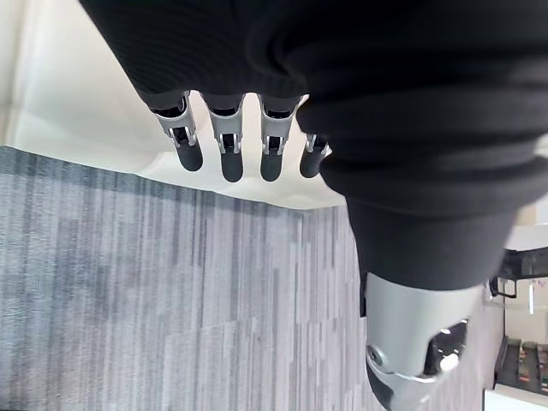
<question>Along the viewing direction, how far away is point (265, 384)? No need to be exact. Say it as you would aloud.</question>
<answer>thirty-three inches</answer>
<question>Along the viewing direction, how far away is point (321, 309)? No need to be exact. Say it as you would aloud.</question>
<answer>forty-one inches</answer>
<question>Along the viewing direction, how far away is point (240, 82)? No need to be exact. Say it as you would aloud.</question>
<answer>three inches</answer>
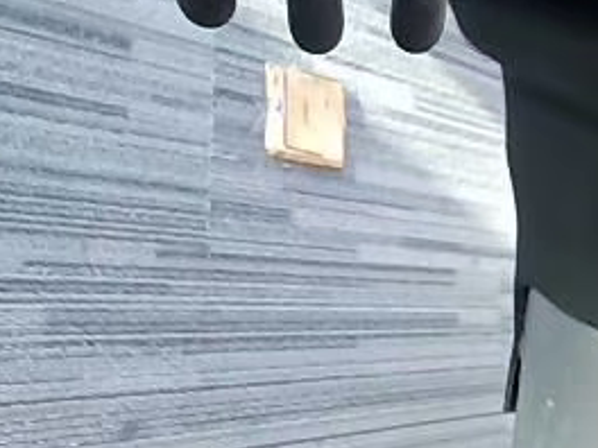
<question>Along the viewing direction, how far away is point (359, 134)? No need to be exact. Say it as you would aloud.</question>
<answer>thirty inches</answer>
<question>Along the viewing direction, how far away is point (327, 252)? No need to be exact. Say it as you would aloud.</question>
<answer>twenty-nine inches</answer>
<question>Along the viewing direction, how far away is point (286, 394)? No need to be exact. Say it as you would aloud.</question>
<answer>twenty-eight inches</answer>
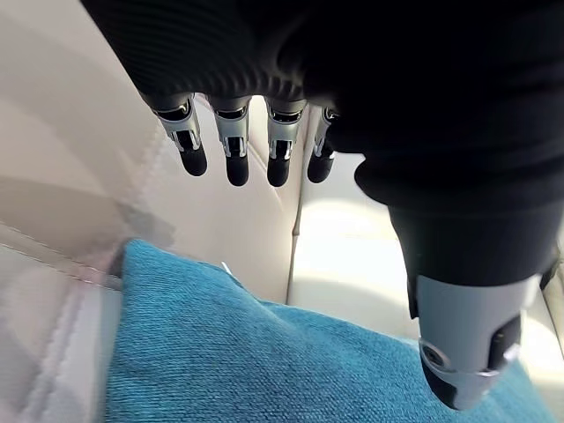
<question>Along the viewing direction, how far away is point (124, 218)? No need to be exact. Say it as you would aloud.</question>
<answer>six inches</answer>
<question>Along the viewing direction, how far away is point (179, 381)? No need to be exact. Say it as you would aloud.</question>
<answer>four inches</answer>
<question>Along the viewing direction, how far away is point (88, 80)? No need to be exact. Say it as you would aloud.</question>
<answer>five inches</answer>
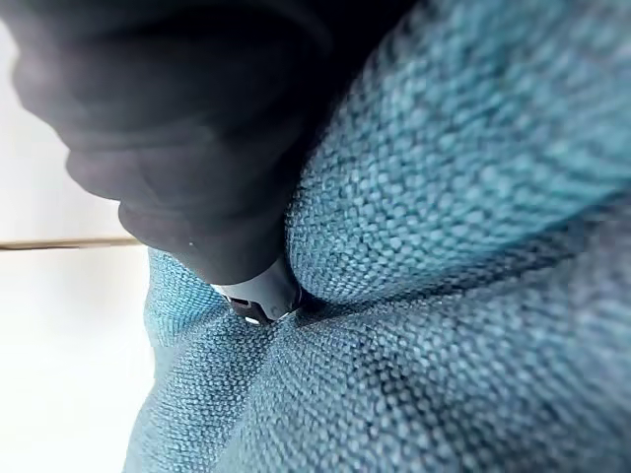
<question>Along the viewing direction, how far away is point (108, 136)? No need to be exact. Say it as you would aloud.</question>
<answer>two inches</answer>
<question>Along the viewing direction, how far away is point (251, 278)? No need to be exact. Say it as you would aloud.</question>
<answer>three inches</answer>
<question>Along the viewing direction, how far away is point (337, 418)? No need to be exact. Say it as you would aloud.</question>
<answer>two inches</answer>
